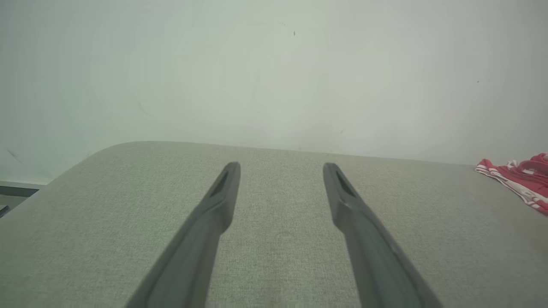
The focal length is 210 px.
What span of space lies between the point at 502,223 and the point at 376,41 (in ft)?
1.60

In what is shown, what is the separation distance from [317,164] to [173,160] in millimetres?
272

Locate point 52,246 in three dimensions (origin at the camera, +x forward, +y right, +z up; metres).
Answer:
(0.210, -0.241, -0.091)

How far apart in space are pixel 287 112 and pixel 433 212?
42.9 cm

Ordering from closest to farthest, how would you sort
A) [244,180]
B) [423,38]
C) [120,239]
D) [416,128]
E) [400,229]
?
[120,239] < [400,229] < [244,180] < [423,38] < [416,128]

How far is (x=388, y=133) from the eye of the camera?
0.66 metres

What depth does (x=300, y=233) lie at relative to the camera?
0.25 metres

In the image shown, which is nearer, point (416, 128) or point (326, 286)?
point (326, 286)

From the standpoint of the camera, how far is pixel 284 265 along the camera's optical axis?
0.710 ft

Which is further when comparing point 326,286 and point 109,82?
point 109,82

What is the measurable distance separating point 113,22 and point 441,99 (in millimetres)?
929

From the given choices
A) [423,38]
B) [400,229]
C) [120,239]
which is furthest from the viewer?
[423,38]

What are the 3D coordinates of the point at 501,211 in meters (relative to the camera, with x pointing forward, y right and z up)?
(0.335, 0.392, -0.084)

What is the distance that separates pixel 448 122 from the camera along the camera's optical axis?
25.78 inches

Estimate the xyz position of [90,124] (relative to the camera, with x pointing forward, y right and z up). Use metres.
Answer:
(0.588, -0.539, 0.113)

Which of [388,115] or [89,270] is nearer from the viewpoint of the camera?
[89,270]

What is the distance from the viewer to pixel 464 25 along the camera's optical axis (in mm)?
529

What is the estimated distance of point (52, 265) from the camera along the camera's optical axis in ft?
0.63

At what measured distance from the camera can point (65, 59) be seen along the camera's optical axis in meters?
0.51

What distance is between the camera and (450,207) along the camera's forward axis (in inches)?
12.83

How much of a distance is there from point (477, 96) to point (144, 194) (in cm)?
92.2

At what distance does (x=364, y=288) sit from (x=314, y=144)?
2.010ft

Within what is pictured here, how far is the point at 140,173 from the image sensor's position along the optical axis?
1.112 ft
